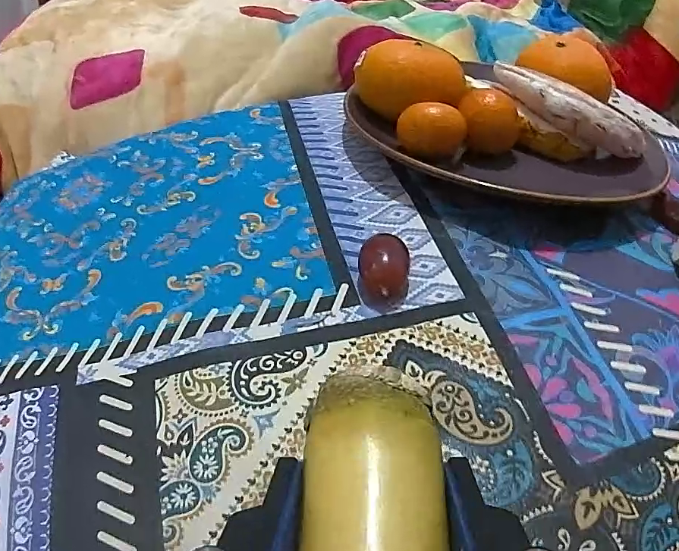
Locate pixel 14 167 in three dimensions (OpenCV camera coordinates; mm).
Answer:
(-399, -150, 463)

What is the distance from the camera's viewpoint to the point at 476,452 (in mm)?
126

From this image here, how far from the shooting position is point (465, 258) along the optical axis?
0.19m

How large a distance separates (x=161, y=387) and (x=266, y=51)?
45.3cm

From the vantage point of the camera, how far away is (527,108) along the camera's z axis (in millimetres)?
236

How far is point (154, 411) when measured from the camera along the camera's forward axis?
14.1 cm

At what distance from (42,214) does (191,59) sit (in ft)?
1.01

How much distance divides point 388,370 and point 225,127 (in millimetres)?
204

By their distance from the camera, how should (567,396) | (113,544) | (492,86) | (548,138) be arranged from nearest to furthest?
(113,544) < (567,396) < (548,138) < (492,86)

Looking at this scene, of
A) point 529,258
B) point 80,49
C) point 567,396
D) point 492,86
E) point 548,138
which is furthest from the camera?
point 80,49

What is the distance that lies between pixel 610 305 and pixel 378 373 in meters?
0.10

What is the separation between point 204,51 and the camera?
0.47m

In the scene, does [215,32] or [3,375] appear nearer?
[3,375]

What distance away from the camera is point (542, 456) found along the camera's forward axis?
123 mm

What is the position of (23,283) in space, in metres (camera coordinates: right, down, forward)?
(-0.155, -0.003, 0.191)

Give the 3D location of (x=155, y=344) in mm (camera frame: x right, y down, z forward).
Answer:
(-68, 23, 161)

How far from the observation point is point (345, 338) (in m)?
0.16

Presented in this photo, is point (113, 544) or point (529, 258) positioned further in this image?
point (529, 258)

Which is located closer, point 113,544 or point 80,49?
point 113,544

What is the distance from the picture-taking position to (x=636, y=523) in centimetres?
10.2

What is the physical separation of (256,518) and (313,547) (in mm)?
14

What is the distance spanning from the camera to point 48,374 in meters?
0.15

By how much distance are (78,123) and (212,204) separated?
35.0 cm
